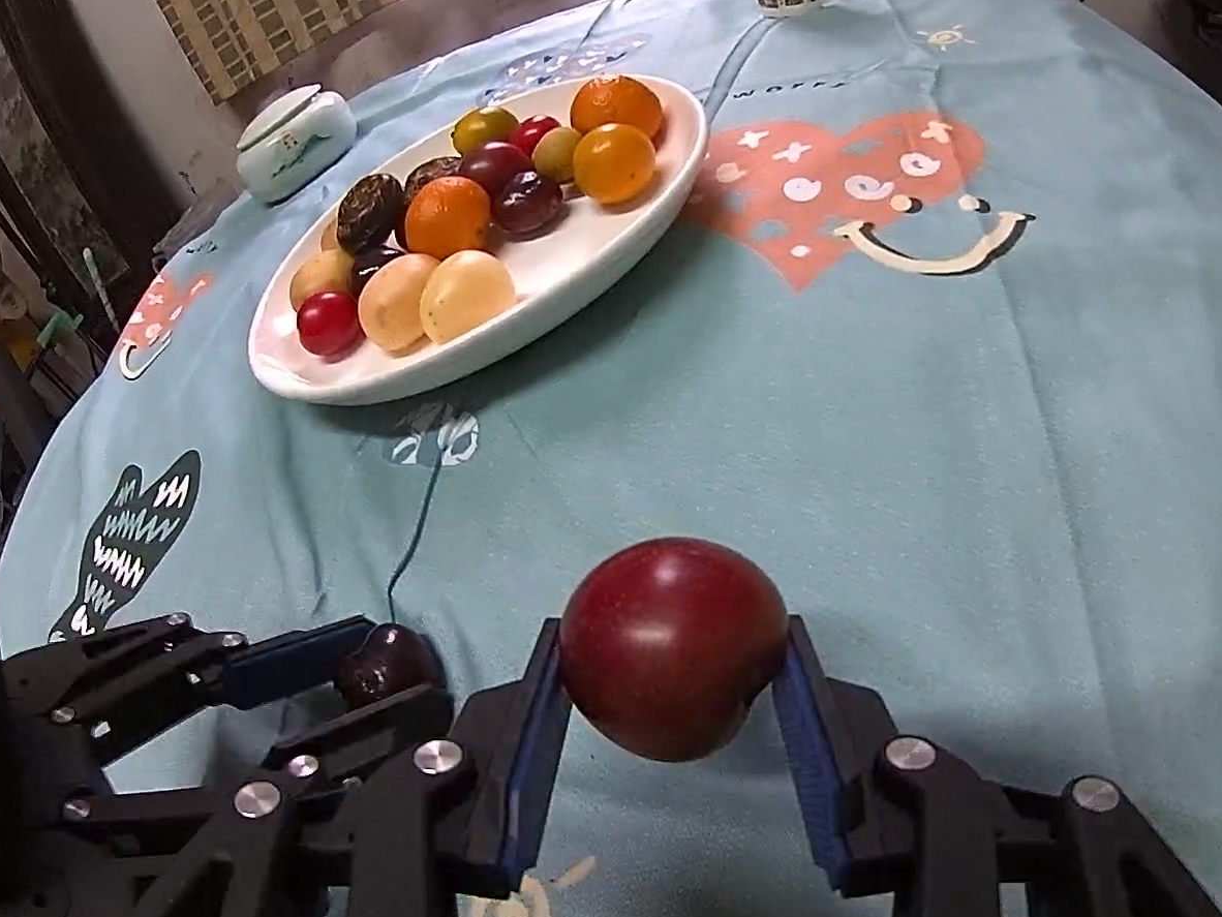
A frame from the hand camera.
Guess how far the plate at (x=568, y=282) is from the lens.
204 mm
I need the width of the red cherry at (x=676, y=632).
35 mm
Could you figure out which of the dark cherry at (x=395, y=660) and the red cherry at (x=676, y=632) is farther away?
the dark cherry
